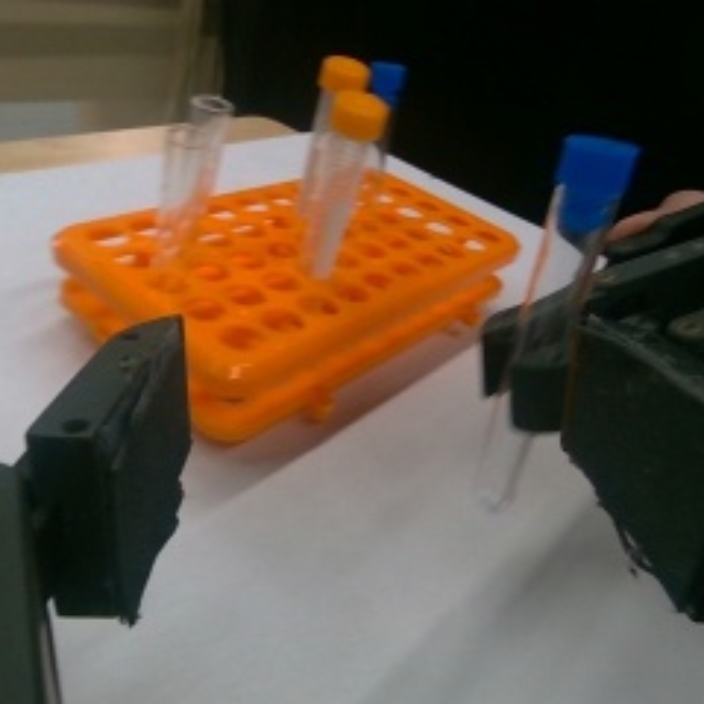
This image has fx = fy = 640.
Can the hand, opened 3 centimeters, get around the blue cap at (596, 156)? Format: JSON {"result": true}
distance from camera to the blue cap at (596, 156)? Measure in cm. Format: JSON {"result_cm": 14.6}
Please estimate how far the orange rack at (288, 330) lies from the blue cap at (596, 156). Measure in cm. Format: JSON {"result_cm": 14.3}
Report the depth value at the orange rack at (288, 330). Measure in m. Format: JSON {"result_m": 0.262}
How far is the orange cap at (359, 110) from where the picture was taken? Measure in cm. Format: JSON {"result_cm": 23.9}
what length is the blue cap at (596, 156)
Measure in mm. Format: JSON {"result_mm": 24}
